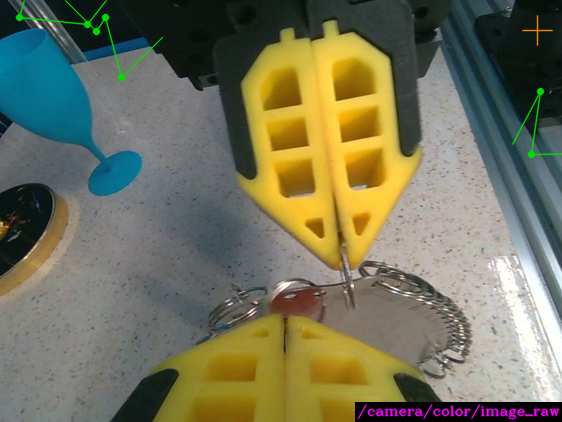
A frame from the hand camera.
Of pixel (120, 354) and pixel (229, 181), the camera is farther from pixel (229, 181).
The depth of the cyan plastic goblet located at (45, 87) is 12.2 inches.
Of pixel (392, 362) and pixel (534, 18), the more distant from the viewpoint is pixel (534, 18).
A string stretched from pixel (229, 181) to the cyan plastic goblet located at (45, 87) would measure 7.5 inches.
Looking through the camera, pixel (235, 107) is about 3.6 inches away.
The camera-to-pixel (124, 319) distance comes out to 12.1 inches.
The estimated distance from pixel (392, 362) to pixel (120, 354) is 11.3 inches.
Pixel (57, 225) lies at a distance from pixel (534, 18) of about 21.0 inches.
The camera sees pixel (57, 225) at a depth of 15.3 inches.
